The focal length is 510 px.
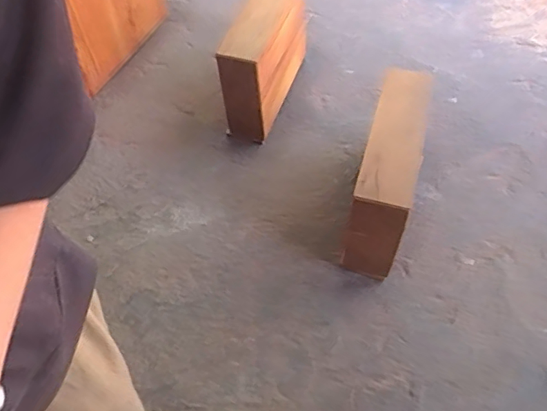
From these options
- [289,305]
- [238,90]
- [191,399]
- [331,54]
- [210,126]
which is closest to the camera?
[191,399]

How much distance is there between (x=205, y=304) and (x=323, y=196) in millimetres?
450

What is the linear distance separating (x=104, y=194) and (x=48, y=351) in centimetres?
115.1

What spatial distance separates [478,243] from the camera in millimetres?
1397

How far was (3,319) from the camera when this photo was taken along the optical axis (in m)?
0.30

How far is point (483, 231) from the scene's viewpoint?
1.42m

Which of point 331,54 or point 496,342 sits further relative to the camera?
point 331,54

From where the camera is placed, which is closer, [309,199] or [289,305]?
[289,305]

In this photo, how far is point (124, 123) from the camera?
1645 millimetres

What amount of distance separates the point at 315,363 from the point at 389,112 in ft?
2.02

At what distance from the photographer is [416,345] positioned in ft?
3.99

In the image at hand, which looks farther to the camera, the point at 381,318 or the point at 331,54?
the point at 331,54

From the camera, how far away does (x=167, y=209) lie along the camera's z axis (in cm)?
144.4

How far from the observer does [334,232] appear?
4.528 ft

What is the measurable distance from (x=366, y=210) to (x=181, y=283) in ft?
1.73

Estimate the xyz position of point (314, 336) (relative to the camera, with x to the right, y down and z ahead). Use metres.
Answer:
(0.098, 0.316, 1.230)

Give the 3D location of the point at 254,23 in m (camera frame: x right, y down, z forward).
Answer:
(-0.053, -0.504, 1.406)

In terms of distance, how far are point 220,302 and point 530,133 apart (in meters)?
1.12

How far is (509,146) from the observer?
160.2cm

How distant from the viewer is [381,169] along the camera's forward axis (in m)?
1.09

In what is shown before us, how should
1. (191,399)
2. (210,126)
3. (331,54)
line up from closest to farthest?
(191,399) < (210,126) < (331,54)

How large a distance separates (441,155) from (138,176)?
91.1 cm

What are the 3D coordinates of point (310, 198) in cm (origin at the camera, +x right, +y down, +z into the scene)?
(10.6, -2.1, 145.4)
